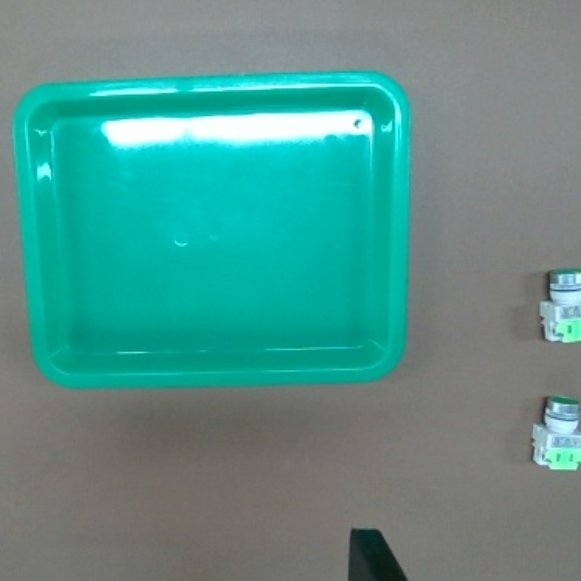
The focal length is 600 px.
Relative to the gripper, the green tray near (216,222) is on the right.
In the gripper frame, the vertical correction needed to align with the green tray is eleven centimetres up.
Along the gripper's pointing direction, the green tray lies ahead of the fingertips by thirty-nine centimetres.
